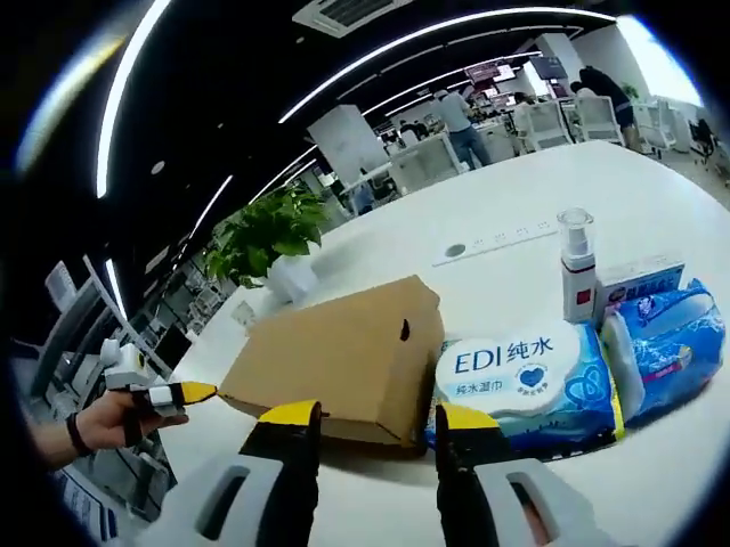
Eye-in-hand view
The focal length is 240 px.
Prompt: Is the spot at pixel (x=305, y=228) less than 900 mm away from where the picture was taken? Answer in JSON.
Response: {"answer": true}

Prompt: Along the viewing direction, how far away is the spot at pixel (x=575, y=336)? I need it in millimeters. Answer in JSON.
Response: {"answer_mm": 121}

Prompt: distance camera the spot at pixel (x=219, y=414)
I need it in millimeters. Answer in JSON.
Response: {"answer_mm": 401}

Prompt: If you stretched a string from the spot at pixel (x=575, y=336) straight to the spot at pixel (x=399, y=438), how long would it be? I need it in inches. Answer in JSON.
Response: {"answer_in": 5.6}

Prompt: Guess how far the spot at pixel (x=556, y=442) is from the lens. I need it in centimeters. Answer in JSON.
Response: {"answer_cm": 11.4}

